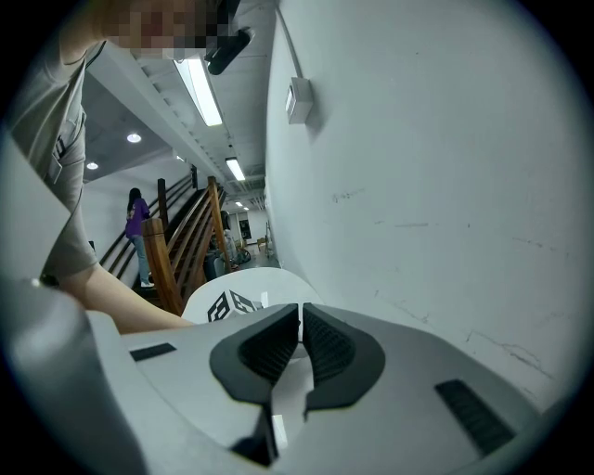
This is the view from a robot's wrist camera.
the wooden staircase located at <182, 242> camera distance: 152.8 cm
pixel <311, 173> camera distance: 35.7 cm
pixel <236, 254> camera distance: 378.7 cm
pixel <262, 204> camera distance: 422.0 cm
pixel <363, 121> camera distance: 13.9 cm
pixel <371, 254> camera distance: 18.6 cm
